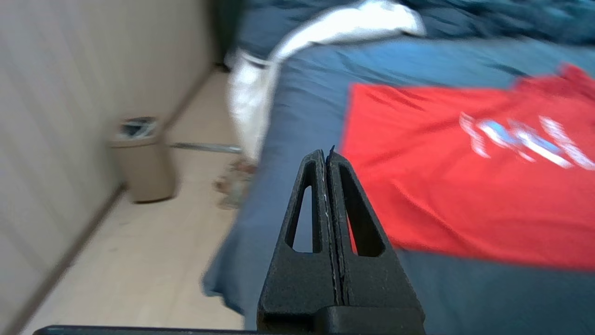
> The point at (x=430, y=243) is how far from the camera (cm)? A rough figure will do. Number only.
36
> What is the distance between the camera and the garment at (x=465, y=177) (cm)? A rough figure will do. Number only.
41
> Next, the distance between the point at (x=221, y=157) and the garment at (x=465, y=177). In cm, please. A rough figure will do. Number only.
108
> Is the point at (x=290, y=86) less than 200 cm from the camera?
Yes.
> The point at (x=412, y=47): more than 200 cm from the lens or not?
No.
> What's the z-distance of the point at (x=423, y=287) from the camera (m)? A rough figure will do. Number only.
0.38
